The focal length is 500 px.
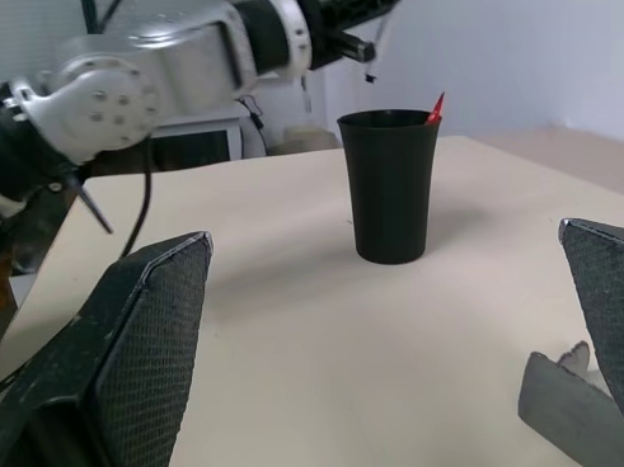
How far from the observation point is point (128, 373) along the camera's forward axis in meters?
0.065

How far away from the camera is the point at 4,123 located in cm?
26.5

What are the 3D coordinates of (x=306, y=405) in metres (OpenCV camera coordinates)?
(-0.002, 0.090, 0.265)

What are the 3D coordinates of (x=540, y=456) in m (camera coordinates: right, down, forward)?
(0.105, 0.102, 0.225)

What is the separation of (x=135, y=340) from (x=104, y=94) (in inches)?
9.24

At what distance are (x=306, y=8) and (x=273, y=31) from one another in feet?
0.088

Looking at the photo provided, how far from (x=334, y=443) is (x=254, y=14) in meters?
0.241

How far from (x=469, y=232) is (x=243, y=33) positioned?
0.889ft

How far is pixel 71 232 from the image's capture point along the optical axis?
0.517m

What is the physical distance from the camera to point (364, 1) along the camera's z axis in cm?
31.9

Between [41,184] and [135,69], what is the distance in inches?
3.40

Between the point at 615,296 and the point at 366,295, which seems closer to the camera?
the point at 615,296

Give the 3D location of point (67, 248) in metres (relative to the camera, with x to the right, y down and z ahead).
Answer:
(-0.232, 0.014, 0.487)

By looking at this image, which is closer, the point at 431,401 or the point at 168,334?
the point at 168,334

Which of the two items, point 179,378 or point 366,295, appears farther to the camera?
point 366,295

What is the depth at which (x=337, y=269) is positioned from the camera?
0.405m

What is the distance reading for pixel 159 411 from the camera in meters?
0.073

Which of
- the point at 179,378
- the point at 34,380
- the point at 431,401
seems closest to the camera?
the point at 34,380

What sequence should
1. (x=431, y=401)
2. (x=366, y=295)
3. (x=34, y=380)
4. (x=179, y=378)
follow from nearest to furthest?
(x=34, y=380)
(x=179, y=378)
(x=431, y=401)
(x=366, y=295)

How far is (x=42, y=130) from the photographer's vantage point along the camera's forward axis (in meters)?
0.267

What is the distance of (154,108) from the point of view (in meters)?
0.284

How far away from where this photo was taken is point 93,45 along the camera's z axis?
268 mm

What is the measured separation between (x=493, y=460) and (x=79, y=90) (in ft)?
0.894
